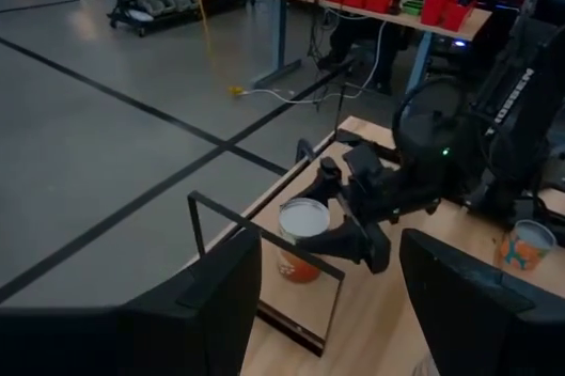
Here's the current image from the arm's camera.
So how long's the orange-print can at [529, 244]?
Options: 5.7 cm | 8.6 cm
8.6 cm

